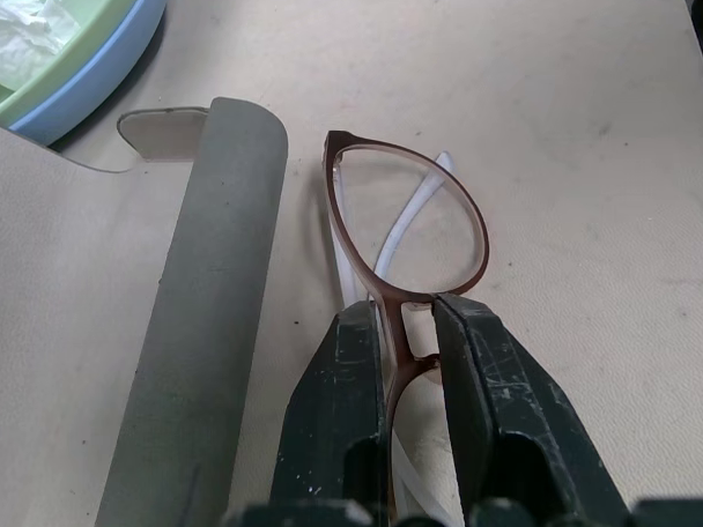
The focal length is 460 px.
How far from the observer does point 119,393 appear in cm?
13.3

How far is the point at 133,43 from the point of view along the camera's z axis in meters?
0.182

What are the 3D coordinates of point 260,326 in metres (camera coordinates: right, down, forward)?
(-0.027, 0.019, 0.137)

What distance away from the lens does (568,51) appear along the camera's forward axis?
0.147m

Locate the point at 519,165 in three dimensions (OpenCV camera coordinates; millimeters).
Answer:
(50, -29, 133)

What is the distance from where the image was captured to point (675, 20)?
143 mm

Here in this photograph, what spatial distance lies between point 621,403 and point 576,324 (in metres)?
0.021

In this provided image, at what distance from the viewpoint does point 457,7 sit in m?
0.167

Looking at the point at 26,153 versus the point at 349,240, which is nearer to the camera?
the point at 349,240

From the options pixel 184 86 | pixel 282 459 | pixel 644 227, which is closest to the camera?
pixel 282 459

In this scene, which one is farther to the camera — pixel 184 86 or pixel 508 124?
pixel 184 86

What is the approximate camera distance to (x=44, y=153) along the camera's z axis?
16.4 cm

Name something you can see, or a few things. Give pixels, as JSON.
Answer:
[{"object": "glasses", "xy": [411, 230]}]

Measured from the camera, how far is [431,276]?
13.2 cm

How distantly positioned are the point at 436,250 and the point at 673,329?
2.47 inches

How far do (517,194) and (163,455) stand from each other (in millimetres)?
113

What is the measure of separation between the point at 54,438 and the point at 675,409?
165 millimetres

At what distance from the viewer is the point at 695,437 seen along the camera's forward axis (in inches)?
3.92
